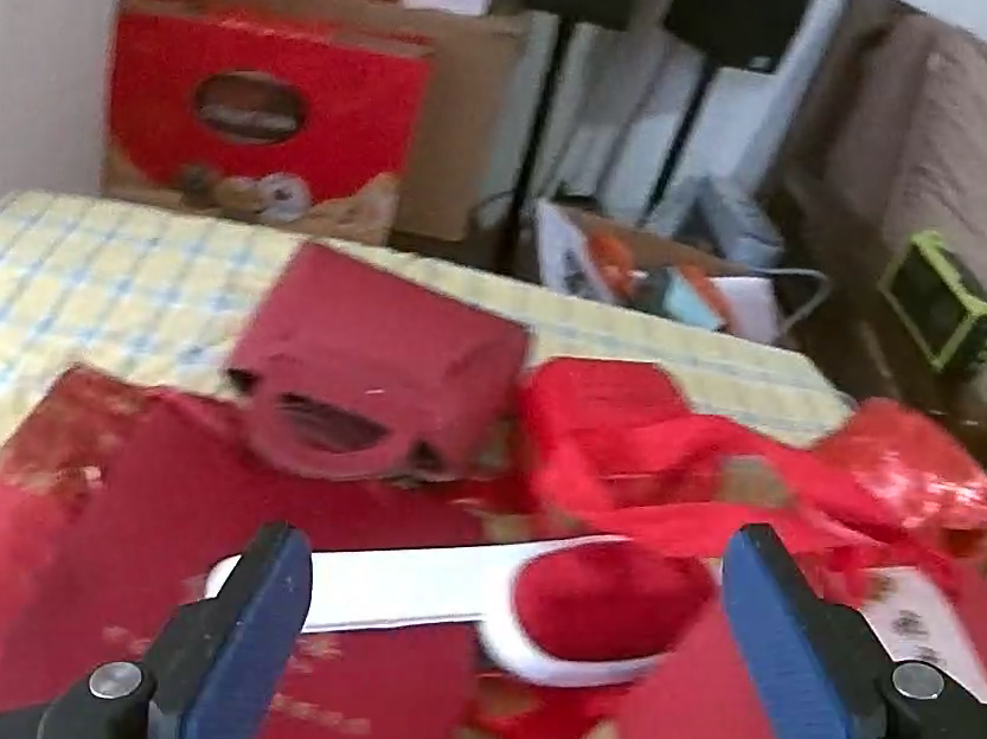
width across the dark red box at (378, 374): 12 centimeters.
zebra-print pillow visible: N.
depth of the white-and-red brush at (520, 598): 24 centimeters.
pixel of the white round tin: No white round tin in this image.
